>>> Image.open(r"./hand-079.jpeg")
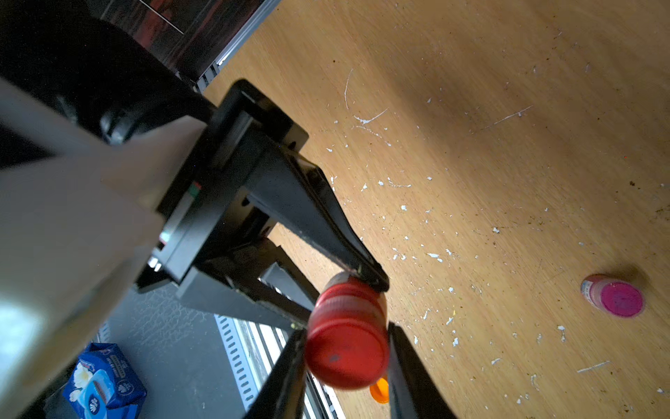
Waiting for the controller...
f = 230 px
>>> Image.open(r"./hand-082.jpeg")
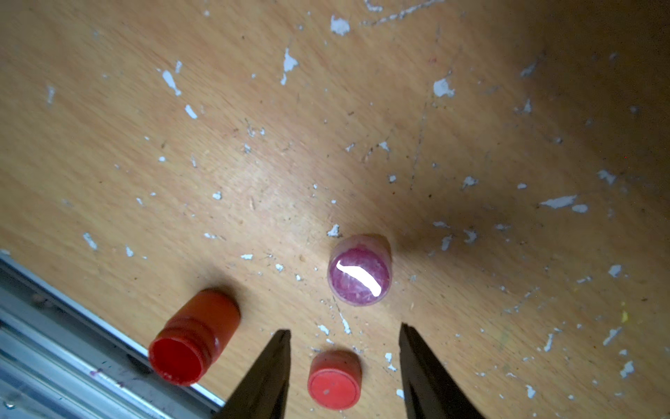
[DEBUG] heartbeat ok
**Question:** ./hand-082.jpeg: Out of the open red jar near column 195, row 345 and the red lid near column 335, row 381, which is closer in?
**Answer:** the open red jar

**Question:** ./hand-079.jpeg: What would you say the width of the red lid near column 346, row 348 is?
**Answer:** roughly 2.9 cm

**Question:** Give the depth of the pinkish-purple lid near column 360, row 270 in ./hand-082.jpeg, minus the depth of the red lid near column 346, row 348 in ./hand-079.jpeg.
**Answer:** 3.0 cm

